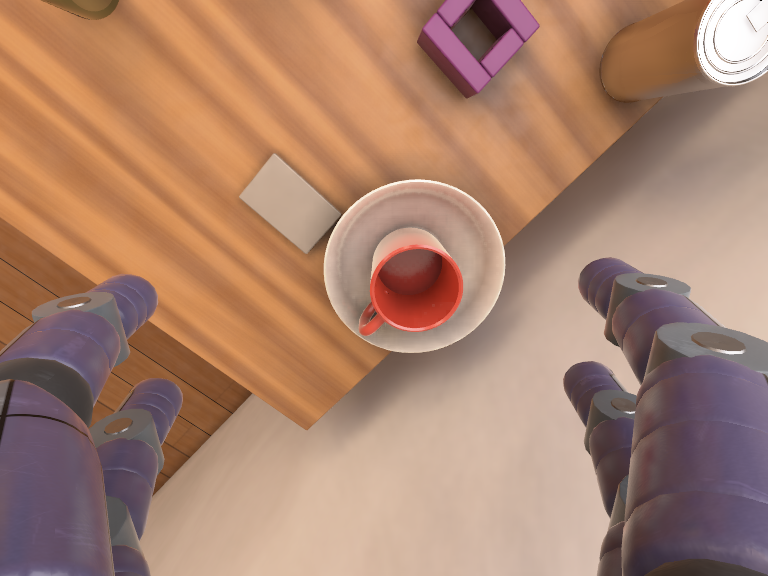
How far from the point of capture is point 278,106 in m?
0.375

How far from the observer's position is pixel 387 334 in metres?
0.423

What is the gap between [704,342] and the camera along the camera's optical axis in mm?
78

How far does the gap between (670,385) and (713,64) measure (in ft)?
1.035

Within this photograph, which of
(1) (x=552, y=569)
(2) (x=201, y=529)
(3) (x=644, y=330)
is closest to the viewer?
(3) (x=644, y=330)

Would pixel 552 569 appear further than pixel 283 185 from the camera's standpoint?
No

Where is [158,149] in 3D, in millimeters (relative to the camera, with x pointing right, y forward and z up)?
(-225, 386, 138)

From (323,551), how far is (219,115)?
48.7 cm

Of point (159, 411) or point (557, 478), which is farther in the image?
point (557, 478)

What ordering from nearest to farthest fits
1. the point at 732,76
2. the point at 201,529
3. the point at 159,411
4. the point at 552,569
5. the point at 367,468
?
the point at 159,411 → the point at 552,569 → the point at 732,76 → the point at 367,468 → the point at 201,529

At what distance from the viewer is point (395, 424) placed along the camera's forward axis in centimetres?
51.3

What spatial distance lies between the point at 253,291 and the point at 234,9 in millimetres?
271

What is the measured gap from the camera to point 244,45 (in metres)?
0.356

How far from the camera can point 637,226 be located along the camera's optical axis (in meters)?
0.408

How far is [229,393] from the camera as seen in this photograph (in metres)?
1.407

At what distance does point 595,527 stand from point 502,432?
118 millimetres

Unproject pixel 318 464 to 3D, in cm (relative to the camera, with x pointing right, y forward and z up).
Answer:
(-10.3, 60.9, -27.8)

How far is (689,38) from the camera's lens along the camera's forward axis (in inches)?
10.41

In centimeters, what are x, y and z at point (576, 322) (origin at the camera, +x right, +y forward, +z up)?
(19.0, 38.2, -3.4)

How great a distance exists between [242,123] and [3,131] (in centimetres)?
23.3

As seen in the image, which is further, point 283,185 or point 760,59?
point 283,185

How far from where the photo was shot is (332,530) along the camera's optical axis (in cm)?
46.2

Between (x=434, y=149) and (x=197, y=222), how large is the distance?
0.856 feet
